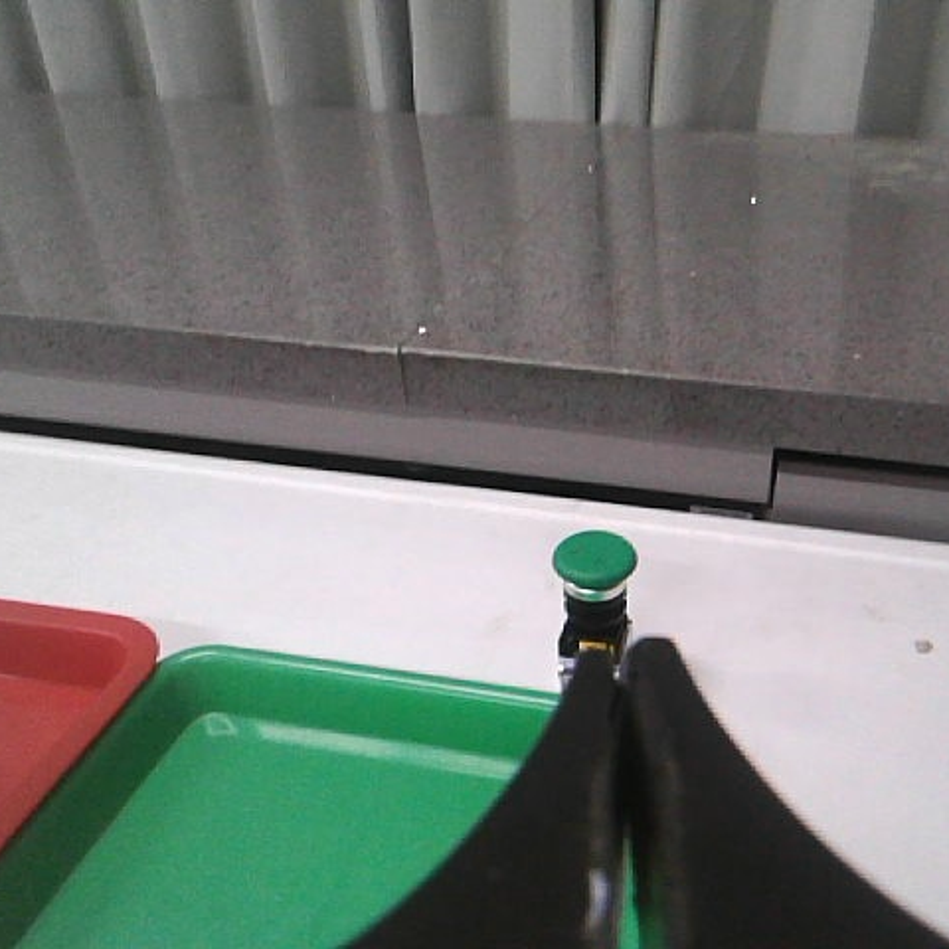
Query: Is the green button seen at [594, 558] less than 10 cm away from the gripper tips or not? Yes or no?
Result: no
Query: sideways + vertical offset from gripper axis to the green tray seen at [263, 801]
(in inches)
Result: The sideways and vertical offset from the gripper's axis to the green tray seen at [263, 801] is 6.1 in to the left and 8.4 in down.
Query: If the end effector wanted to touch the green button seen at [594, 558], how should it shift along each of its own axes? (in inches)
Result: It's 0.6 in to the left, 5.0 in down and 11.6 in forward.
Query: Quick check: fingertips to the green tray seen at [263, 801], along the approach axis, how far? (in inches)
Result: Around 9.4 in forward.
